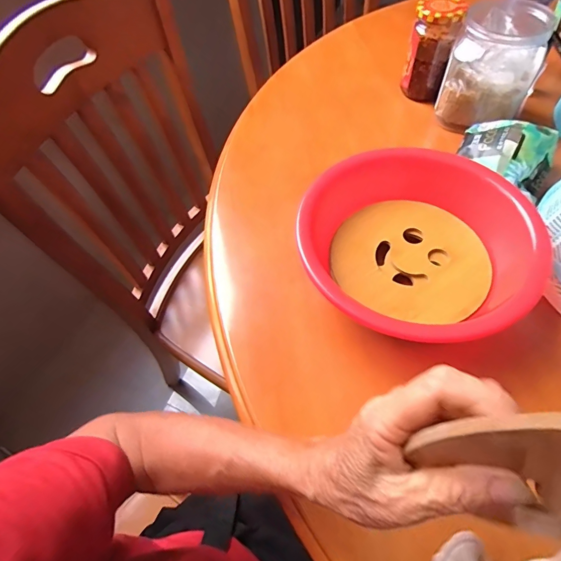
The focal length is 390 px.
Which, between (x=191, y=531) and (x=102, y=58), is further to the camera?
(x=102, y=58)

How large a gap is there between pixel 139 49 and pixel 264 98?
0.214 metres

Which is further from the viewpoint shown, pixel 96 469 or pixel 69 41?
pixel 69 41

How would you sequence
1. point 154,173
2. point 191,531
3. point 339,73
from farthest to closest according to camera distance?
point 154,173
point 339,73
point 191,531

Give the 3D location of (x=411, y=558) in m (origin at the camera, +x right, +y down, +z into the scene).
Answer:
(0.099, 0.210, 0.295)

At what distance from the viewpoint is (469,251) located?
0.413m

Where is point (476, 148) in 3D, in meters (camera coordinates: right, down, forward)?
(0.232, -0.157, 0.461)

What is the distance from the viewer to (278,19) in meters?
0.951

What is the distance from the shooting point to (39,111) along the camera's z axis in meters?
0.510

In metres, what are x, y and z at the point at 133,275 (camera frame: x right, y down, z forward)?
(-0.288, -0.010, 0.752)

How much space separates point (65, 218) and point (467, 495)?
609mm

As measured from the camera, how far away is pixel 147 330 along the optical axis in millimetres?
776

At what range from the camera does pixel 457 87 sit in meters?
0.524

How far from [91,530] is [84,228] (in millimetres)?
502

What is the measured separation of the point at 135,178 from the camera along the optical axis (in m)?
0.717

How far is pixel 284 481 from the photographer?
23.9 centimetres

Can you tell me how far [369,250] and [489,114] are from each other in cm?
28.5

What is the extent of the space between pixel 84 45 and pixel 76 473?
57.1cm

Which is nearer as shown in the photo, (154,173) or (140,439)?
(140,439)

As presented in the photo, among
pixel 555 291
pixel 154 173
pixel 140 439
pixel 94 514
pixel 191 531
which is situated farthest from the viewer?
pixel 154 173

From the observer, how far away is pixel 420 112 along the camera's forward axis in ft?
2.020

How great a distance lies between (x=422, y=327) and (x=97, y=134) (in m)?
0.574

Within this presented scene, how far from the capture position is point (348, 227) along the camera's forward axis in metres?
0.434
